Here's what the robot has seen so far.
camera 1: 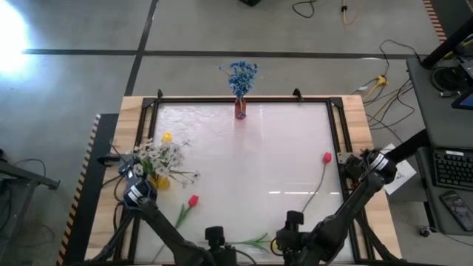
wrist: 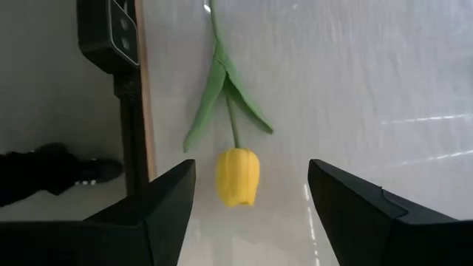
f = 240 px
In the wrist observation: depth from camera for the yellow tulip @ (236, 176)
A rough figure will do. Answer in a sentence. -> I'd say 18 centimeters.
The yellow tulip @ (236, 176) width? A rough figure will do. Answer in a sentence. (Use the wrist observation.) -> I'd estimate 3 centimeters.
